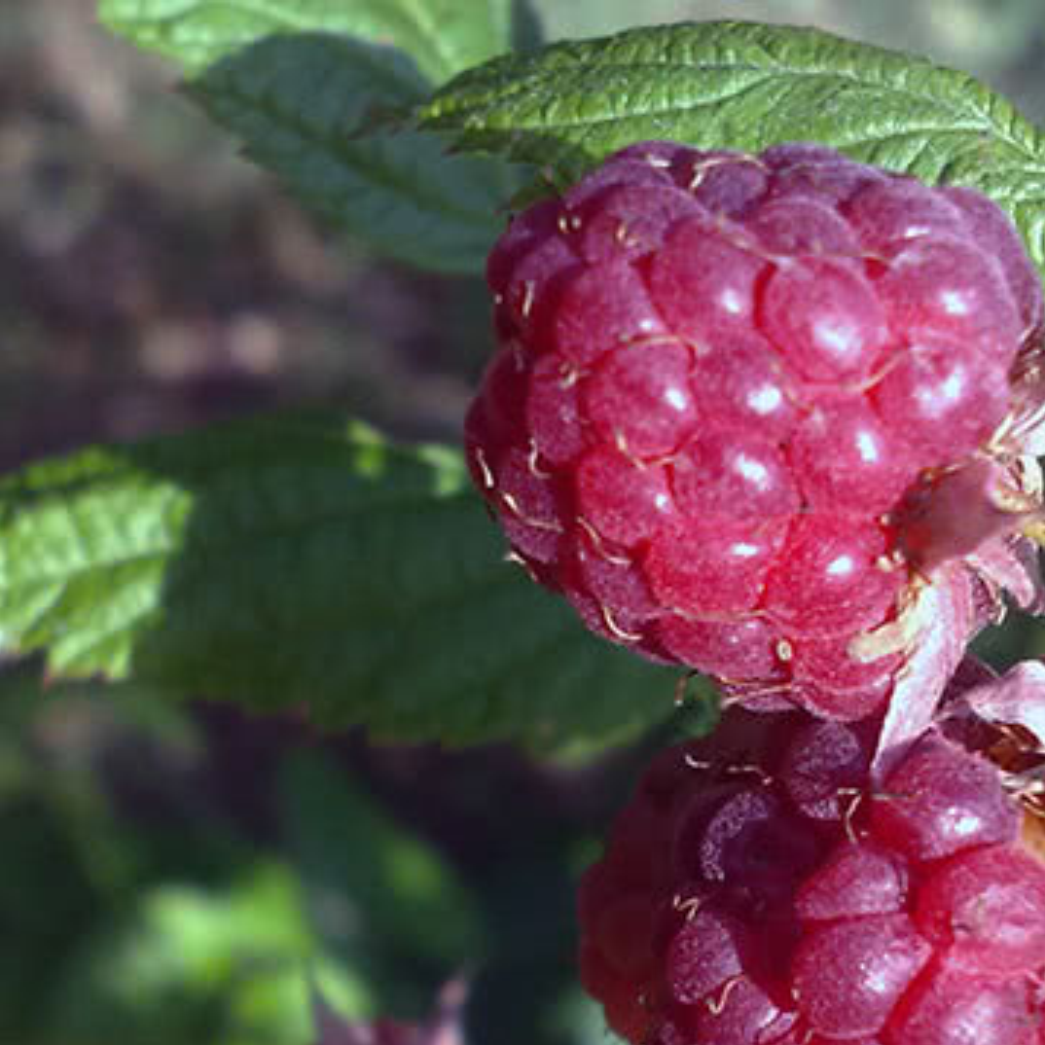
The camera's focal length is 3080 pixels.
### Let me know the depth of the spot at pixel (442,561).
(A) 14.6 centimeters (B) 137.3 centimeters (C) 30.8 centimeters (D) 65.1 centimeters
A

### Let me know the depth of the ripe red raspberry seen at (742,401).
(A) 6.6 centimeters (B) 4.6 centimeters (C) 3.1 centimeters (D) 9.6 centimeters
D

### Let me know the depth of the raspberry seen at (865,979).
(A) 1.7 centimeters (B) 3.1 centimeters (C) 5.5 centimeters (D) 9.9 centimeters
D

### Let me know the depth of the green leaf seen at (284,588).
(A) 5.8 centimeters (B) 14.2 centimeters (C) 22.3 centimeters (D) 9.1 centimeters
B

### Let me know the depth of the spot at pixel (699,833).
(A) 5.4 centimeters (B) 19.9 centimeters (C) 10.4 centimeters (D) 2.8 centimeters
C

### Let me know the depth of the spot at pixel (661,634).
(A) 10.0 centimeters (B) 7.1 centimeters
A

